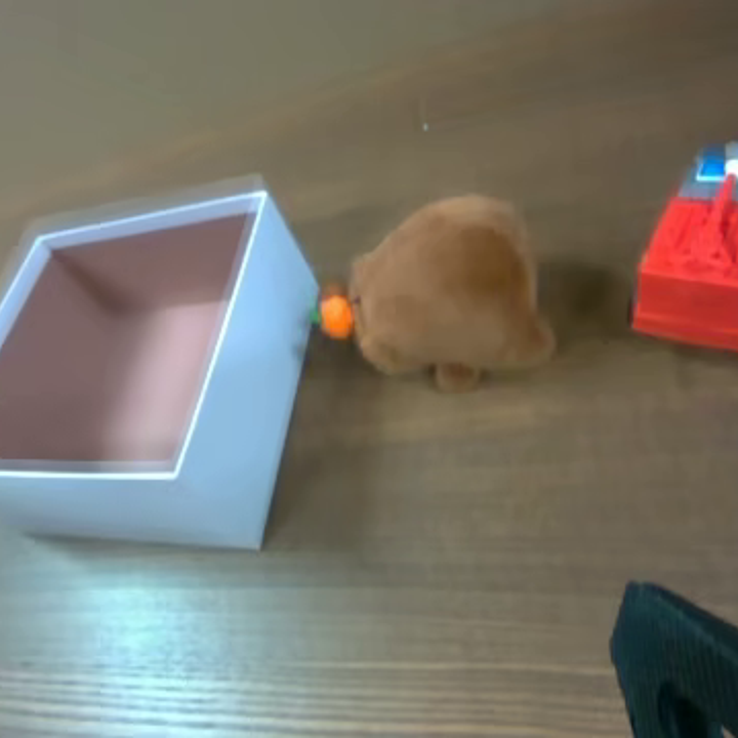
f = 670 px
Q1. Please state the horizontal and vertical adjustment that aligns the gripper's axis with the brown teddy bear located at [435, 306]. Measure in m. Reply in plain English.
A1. The in-plane displacement from the gripper axis to the brown teddy bear located at [435, 306] amounts to 0.069 m to the right and 0.038 m down.

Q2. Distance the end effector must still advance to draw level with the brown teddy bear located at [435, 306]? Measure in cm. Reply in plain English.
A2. For the fingertips to be even with the brown teddy bear located at [435, 306], the arm must advance 23.9 cm.

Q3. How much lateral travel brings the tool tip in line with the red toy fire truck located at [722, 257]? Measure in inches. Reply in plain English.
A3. The left/right gap between the gripper fingers and the red toy fire truck located at [722, 257] measures 7.1 in to the right.

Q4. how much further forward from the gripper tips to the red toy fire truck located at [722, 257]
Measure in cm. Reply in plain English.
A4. The red toy fire truck located at [722, 257] lies ahead of the gripper tips, along the gripper axis, by 20.1 cm.

